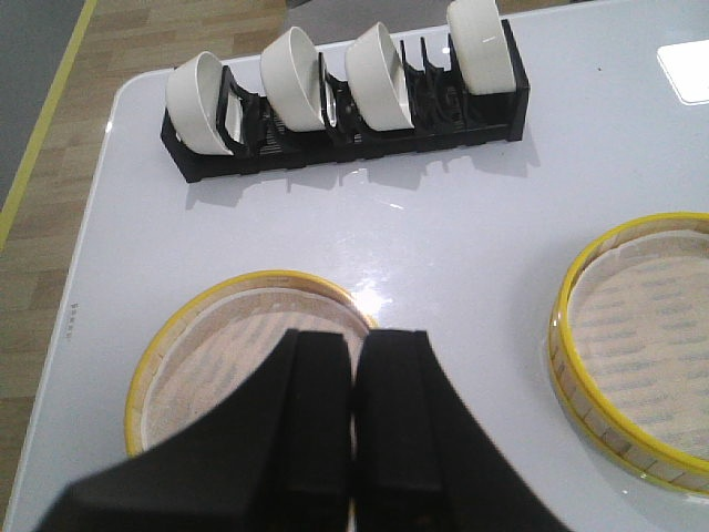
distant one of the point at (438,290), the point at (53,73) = The point at (53,73).
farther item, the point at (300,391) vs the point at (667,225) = The point at (667,225).
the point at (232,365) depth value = 0.502 m.
